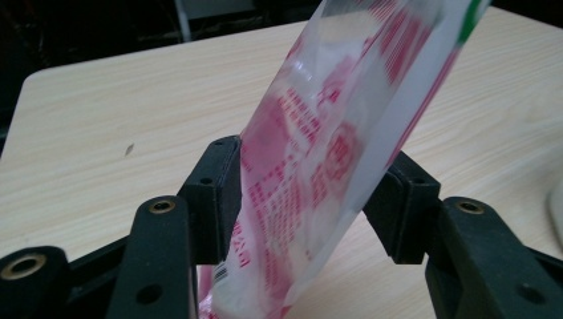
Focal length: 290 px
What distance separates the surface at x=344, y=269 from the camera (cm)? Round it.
Roughly 20 centimetres

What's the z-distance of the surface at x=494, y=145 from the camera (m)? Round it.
Roughly 0.28 metres

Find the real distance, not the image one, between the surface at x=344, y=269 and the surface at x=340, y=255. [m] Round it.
Roughly 0.01 metres

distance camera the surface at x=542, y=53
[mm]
Roughly 423 millimetres

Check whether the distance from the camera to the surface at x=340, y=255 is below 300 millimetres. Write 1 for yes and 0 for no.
1

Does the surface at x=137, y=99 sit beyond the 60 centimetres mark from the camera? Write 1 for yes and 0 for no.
0

